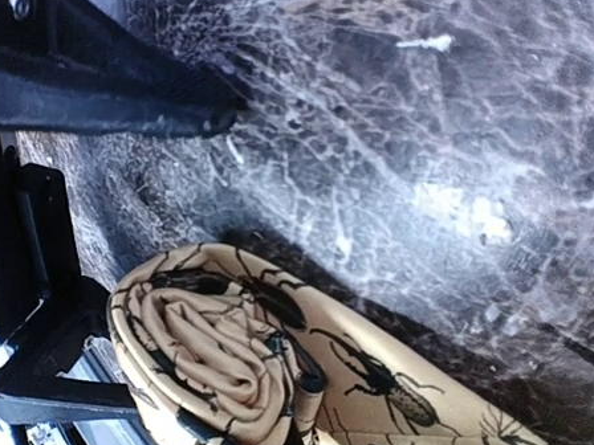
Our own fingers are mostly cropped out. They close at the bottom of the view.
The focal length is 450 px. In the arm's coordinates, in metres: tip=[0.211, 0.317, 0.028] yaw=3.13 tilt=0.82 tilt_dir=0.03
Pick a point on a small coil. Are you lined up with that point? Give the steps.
Small coil: pixel (218, 358)
Going straight down, the gripper lands at: (307, 390)
Offset right in the picture ≈ -0.005 m
Offset up in the picture ≈ 0.023 m
Picture right, in the arm's axes = (cos(yaw), sin(yaw)) = (cos(3.13), sin(3.13)) = (-1.000, 0.012)
Picture up, in the arm's axes = (-sin(yaw), cos(yaw)) = (-0.012, -1.000)
Move = offset right × picture right + offset up × picture up = -0.005 × (-1.000, 0.012) + 0.023 × (-0.012, -1.000) = (0.005, -0.023) m
New position = tip + move = (0.211, 0.317) + (0.005, -0.023) = (0.216, 0.294) m
Length of the move = √(0.005² + (-0.023)²) = 0.024 m
Lined up (within 0.02 m)? 0.024 ≥ 0.02, so no
